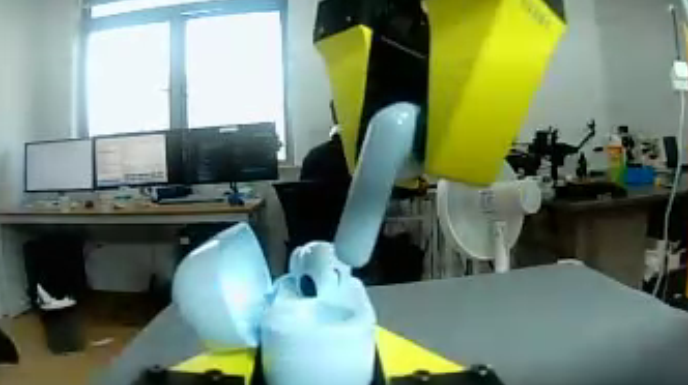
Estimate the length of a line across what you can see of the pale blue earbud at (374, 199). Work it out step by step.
Real size: about 3.4 cm
Opposite edges: (355, 266), (403, 103)
Apparent size = sqrt((403 - 355)^2 + (266 - 103)^2) = 170 px
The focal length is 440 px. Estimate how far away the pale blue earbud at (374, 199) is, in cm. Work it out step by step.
Depth = focal length * real size / apparent size = 440 * 3.4 / 170 = 8.8 cm
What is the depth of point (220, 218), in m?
2.019
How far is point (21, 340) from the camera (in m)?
1.899
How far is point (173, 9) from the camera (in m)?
2.973
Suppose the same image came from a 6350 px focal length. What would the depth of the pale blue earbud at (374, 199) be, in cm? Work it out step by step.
Depth = focal length * real size / apparent size = 6350 * 3.4 / 170 = 127.0 cm
